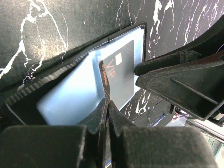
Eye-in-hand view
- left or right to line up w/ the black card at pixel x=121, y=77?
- Right for the black card at pixel x=121, y=77.
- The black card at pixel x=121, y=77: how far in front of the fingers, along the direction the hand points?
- About 1.1 in, forward only.
